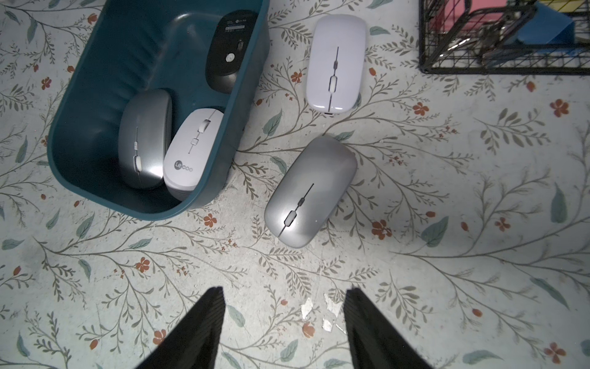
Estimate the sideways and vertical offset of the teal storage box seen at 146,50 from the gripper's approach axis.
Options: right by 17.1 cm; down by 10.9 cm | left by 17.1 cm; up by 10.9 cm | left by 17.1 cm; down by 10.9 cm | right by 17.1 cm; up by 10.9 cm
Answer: left by 17.1 cm; up by 10.9 cm
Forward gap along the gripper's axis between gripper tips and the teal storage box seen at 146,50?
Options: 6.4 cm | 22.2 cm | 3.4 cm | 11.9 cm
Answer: 22.2 cm
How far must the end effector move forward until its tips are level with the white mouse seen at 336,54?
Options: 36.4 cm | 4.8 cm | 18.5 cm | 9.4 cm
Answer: 18.5 cm
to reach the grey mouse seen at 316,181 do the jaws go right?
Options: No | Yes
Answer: Yes
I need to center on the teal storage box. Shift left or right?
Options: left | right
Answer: left
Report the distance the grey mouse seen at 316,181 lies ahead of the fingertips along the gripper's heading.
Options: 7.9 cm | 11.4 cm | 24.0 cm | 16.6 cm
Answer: 11.4 cm
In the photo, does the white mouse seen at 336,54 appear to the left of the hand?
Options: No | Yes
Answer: No
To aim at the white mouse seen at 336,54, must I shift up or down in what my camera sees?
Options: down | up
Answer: up
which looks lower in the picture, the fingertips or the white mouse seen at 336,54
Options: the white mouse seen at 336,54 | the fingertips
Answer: the fingertips
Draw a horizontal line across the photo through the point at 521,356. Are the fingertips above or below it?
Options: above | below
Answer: above
